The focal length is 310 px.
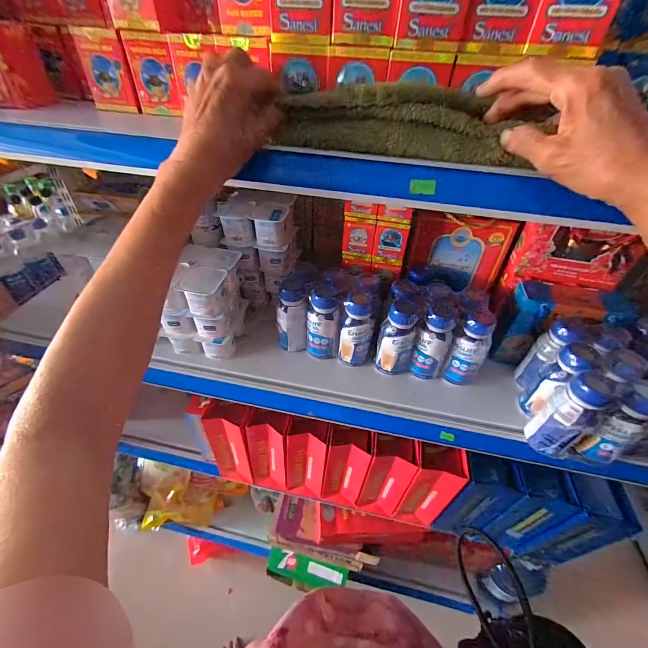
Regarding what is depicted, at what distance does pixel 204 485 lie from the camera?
3.679ft

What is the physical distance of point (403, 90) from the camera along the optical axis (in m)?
0.267

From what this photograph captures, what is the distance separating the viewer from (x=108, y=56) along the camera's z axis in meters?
0.349

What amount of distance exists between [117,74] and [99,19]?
8.4cm

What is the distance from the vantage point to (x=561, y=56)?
0.262 meters

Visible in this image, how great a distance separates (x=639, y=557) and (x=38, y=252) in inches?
86.73

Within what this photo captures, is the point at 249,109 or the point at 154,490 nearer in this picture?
the point at 249,109

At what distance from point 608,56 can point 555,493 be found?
0.623m

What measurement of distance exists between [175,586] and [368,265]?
1.319m

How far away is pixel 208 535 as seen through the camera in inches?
44.90

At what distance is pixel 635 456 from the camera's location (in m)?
0.471

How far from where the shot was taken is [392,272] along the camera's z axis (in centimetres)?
57.9

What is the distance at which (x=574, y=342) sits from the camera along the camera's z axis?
455mm

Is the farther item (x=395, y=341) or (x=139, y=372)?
(x=395, y=341)

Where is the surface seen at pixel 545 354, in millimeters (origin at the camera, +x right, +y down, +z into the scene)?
(348, 48, 494)

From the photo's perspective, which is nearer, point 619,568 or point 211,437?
point 211,437

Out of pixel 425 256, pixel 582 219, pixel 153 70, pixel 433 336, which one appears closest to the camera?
pixel 582 219

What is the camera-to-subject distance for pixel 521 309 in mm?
524

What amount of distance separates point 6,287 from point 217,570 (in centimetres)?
110.2

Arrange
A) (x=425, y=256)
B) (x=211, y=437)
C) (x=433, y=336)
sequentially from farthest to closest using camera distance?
1. (x=211, y=437)
2. (x=425, y=256)
3. (x=433, y=336)

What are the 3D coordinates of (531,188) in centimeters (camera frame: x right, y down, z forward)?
(16.7, -11.0, 25.4)

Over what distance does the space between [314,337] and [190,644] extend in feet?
4.053

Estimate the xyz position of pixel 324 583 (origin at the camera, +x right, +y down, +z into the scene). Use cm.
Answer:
(0.2, 73.8, 89.7)
